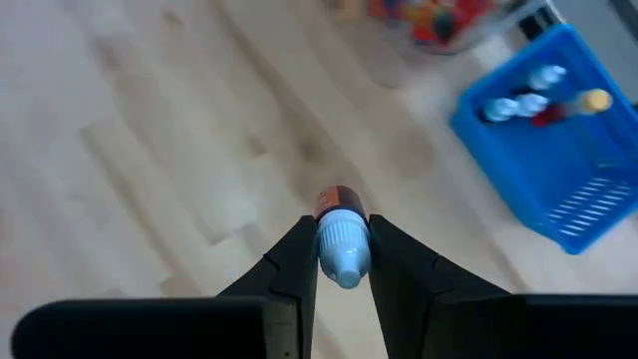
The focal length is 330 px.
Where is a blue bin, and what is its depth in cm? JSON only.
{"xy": [559, 168], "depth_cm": 30.7}
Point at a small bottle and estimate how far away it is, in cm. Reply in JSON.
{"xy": [340, 214], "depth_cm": 9.9}
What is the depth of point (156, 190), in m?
0.294
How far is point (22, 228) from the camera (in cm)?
28.6
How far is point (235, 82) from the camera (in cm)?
30.2
